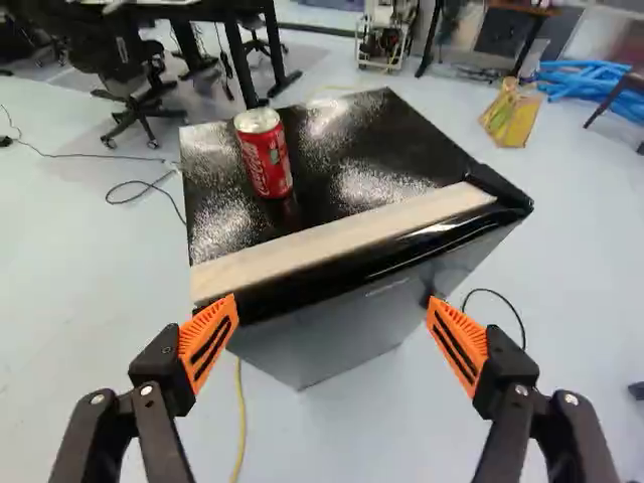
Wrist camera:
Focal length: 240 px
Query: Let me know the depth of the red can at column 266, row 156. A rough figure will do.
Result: 30 centimeters
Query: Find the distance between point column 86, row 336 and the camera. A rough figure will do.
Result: 100 centimeters
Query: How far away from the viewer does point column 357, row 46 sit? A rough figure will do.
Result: 268 centimeters
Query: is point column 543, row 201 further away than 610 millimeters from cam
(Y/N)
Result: Y
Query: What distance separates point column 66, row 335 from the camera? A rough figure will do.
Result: 100 centimeters
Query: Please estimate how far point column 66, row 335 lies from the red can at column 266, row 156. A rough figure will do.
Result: 135 centimeters
